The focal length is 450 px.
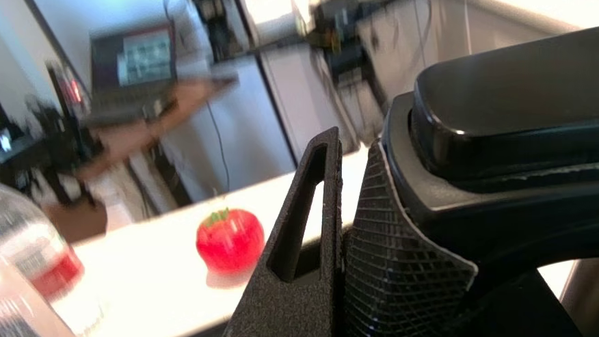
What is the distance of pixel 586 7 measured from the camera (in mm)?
853

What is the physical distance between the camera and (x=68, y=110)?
1.068 meters

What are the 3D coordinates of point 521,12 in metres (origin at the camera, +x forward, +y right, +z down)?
(0.975, 0.513, -0.361)

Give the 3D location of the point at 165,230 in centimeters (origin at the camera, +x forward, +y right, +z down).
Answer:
(62.3, -18.0, 8.4)

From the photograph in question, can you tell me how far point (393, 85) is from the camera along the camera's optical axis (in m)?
1.658

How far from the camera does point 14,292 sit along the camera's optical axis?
38.7 centimetres

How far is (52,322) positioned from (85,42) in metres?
1.455

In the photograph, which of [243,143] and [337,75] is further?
[243,143]

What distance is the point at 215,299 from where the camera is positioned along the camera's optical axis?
0.494m

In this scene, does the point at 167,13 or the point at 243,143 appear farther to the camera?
the point at 243,143

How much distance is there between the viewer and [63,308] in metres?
0.487

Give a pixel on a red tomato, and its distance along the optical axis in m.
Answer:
(230, 239), 0.494 m

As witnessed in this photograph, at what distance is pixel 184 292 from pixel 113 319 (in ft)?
0.269

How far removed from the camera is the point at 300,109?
74.04 inches

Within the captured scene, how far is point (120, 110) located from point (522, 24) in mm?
1076

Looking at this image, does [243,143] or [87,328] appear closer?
[87,328]

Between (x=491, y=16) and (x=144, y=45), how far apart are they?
1.059 m

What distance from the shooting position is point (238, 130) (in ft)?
6.187
